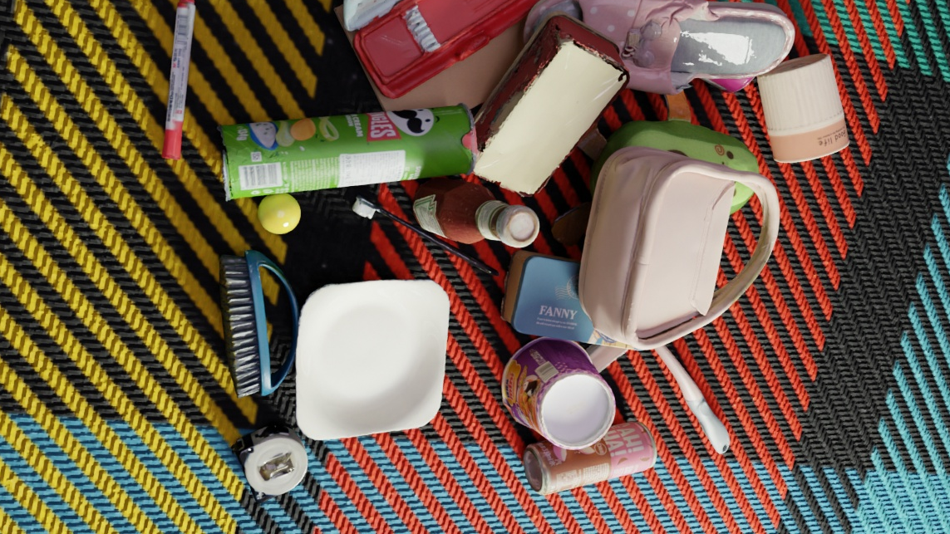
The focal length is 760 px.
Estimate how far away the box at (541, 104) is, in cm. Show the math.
Edge pixels: (600, 34), (482, 178)
True size across the line of sight ≈ 18.1 cm
Apparent size = √((600 - 482)² + (178 - 34)²) = 186 px
Distance from the camera = focal length · true size / apparent size = 760 · 18.1 / 186 = 74.0 cm
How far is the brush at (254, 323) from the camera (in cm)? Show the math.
Edge pixels: (251, 249), (265, 396)
True size across the line of sight ≈ 14.2 cm
Apparent size = √((265 - 251)² + (396 - 249)²) = 148 px
Distance from the camera = focal length · true size / apparent size = 760 · 14.2 / 148 = 72.9 cm
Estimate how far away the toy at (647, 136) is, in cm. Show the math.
Edge pixels: (552, 234), (754, 193)
True size across the line of sight ≈ 22.6 cm
Apparent size = √((754 - 552)² + (234 - 193)²) = 206 px
Distance from the camera = focal length · true size / apparent size = 760 · 22.6 / 206 = 83.4 cm
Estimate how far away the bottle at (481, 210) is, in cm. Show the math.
Edge pixels: (413, 199), (539, 231)
True size across the line of sight ≈ 12.0 cm
Apparent size = √((539 - 413)² + (231 - 199)²) = 130 px
Distance from the camera = focal length · true size / apparent size = 760 · 12.0 / 130 = 70.2 cm
